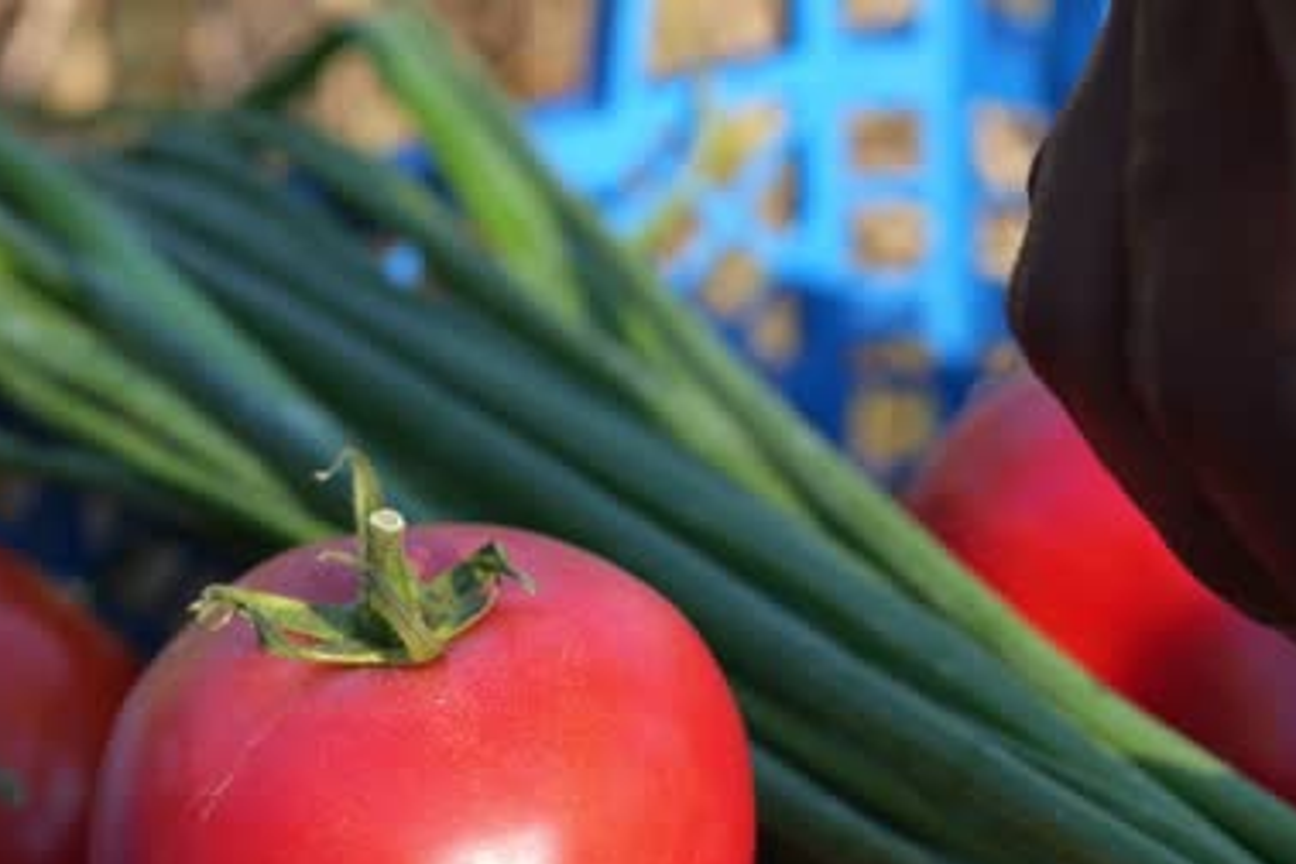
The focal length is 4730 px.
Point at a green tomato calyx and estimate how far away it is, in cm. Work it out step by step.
Pixel: (382, 598)
Edges: (200, 622), (522, 574)
Size in pixels = √((522 - 200)² + (622 - 574)²) = 326 px
Physical size ≈ 3.6 cm
Depth = focal length · physical size / size in pixels = 4730 · 3.6 / 326 = 52.2 cm
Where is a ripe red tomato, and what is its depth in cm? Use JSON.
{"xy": [416, 821], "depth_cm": 51.6}
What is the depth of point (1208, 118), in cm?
47.9
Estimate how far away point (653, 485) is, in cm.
63.3
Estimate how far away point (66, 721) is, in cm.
65.6
